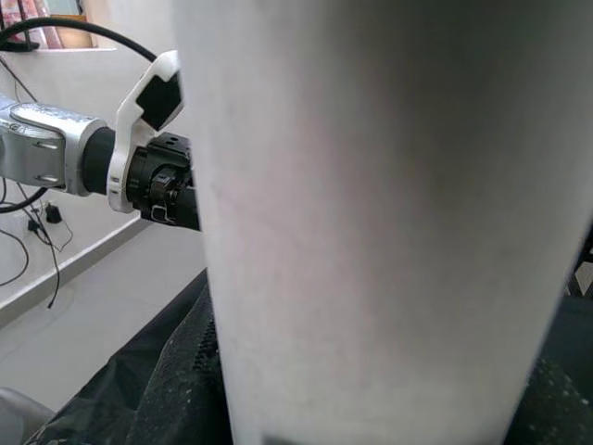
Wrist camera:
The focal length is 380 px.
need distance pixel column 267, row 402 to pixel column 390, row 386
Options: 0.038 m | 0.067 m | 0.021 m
0.021 m
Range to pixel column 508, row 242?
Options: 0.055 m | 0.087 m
0.055 m
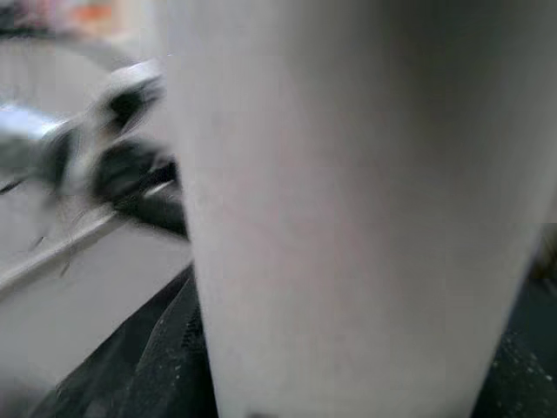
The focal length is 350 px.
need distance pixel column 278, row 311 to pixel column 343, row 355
0.014 m
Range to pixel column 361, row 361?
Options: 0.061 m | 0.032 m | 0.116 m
0.061 m
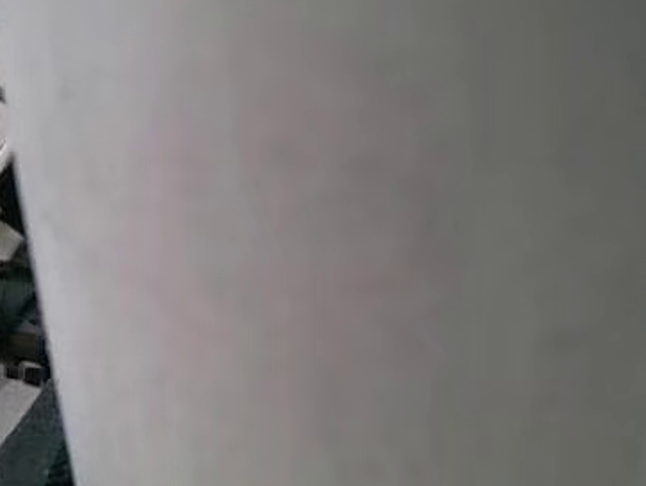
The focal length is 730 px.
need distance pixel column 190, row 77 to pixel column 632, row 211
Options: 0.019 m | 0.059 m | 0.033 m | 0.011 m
0.033 m
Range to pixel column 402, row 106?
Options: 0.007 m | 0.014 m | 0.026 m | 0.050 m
0.050 m
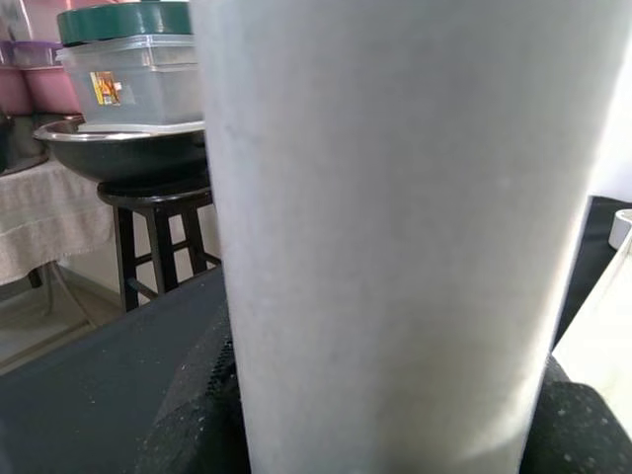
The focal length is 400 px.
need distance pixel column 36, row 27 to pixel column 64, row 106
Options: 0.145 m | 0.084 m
0.145 m
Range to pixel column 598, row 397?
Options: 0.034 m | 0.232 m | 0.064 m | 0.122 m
0.064 m
